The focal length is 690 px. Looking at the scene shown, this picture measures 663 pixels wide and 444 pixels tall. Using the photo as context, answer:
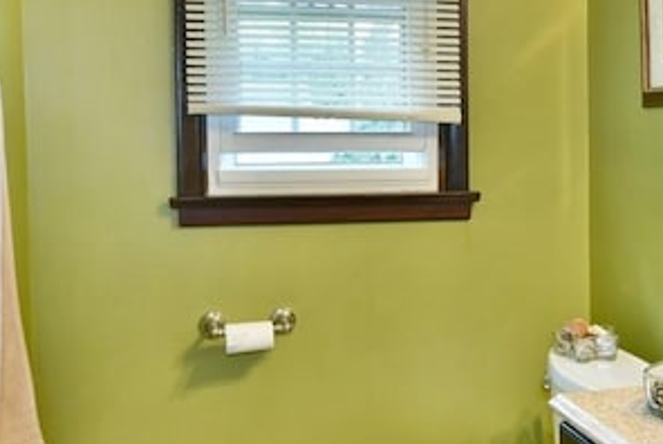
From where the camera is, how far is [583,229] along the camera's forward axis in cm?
212

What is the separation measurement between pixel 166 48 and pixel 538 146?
1.14 meters

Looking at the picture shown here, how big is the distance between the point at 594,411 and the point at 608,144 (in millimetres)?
1069

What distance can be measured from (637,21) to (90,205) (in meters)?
1.58

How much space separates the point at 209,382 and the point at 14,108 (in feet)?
2.92

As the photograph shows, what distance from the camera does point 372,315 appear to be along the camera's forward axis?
6.74 ft

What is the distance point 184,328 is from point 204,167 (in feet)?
1.48

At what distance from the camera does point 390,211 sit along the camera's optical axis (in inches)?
79.6

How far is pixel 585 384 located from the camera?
5.74ft

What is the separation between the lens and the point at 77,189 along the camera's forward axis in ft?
6.35

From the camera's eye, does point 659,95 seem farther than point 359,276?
No

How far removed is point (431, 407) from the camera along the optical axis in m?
2.11

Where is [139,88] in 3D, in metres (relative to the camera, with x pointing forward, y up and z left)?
(1.93, 0.37, 0.52)

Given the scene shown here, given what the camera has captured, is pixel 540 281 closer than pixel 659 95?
No

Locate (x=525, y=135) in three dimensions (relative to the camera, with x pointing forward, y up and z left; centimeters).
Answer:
(206, 27, -60)

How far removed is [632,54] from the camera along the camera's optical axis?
5.99ft

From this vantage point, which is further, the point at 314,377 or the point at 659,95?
the point at 314,377

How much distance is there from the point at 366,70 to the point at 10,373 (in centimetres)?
116

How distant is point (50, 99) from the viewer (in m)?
1.90

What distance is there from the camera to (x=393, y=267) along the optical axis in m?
2.05

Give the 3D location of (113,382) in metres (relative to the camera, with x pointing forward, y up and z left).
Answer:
(2.00, -0.43, 0.59)
